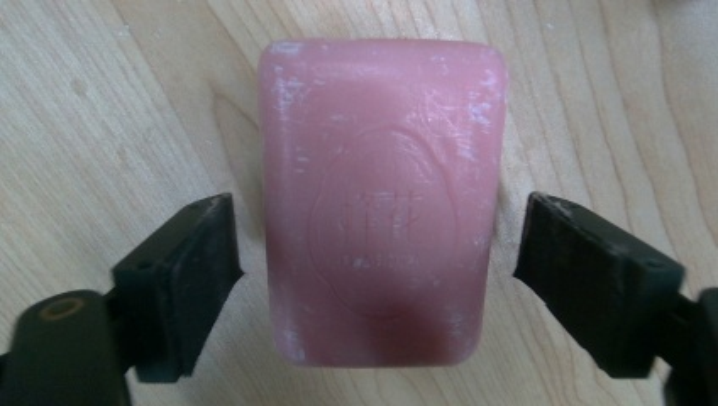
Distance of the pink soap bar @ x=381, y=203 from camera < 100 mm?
Yes.
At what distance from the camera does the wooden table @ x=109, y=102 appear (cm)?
About 9.8 cm.
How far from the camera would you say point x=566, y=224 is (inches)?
About 3.0 in.
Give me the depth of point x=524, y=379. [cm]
About 11.8 cm.
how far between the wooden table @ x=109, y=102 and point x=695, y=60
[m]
About 0.157 m.
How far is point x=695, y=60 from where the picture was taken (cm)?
About 9.7 cm.
